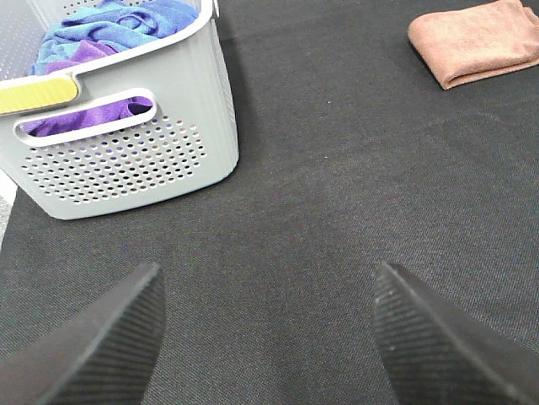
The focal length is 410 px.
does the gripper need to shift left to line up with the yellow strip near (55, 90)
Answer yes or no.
yes
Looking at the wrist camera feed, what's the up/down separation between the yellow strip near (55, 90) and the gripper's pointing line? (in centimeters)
up by 2.4 centimetres
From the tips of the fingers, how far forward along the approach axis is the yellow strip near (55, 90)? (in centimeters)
23.2 centimetres
